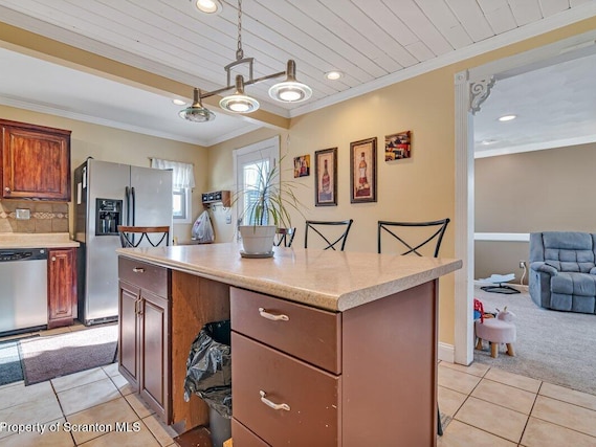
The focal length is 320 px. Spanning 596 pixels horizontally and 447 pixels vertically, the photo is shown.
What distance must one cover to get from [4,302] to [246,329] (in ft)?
10.9

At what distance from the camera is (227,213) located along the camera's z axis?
4794mm

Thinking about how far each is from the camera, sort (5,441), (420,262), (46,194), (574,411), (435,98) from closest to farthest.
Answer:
1. (420,262)
2. (5,441)
3. (574,411)
4. (435,98)
5. (46,194)

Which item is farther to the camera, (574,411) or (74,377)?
(74,377)

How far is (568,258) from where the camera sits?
4.39 meters

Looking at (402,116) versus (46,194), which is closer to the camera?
(402,116)

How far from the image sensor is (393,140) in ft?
9.45

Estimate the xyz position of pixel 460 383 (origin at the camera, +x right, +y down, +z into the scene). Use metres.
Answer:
(1.10, 1.09, 2.19)

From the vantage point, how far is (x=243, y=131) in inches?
177

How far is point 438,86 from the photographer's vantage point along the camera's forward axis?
2.62m

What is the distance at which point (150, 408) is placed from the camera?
1.87 metres

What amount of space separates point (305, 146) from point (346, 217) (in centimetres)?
100

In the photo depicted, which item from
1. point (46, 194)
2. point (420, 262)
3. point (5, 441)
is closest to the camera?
point (420, 262)

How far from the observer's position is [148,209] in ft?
12.6

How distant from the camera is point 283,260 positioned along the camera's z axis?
1440mm

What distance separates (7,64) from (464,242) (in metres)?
4.03

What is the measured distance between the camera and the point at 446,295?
2.58 m

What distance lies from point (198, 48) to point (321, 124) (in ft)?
4.94

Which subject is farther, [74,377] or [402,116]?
[402,116]

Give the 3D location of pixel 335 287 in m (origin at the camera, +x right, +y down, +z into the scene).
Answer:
(0.10, 0.16, 0.81)

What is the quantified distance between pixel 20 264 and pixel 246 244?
2950 millimetres

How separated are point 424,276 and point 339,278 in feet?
1.05

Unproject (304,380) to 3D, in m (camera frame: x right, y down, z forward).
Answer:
(0.02, 0.42, 0.84)
